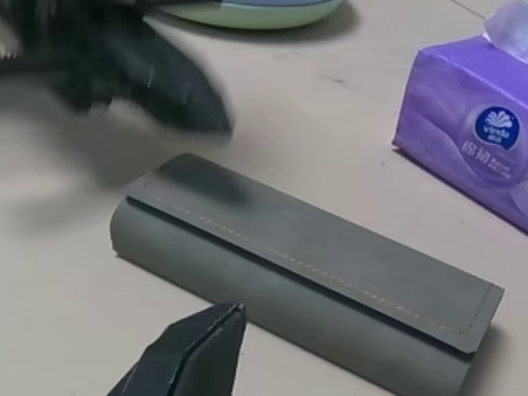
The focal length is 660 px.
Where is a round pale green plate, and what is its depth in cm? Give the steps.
Location: (246, 15)
Opposite edges: (184, 19), (334, 11)
Apparent span = sqrt((334 - 184)^2 + (19 - 11)^2) = 150 px
Real span: about 11.3 cm
Depth = focal length * real span / apparent span = 660 * 11.3 / 150 = 49.7 cm
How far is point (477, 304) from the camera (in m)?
0.252
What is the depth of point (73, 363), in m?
0.224
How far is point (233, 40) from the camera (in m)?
0.471
